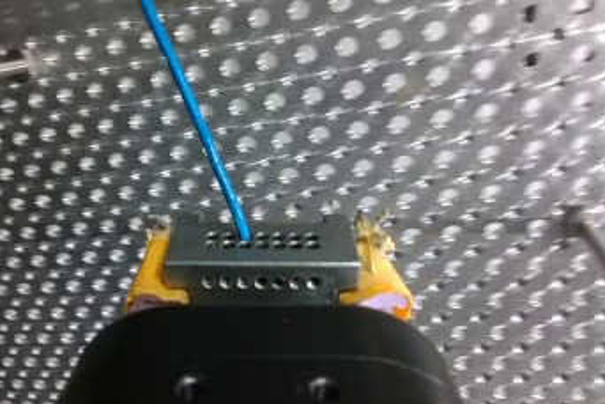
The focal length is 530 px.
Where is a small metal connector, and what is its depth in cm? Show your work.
Pixel: (260, 248)
Endpoints: (165, 259), (358, 259)
Size in the image = 358 - 165 = 193 px
True size ≈ 4.4 cm
Distance = focal length × true size / size in the image = 530 × 4.4 / 193 = 12.1 cm
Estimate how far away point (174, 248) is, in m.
0.13
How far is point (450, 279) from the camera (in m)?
0.28
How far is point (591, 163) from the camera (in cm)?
24.7
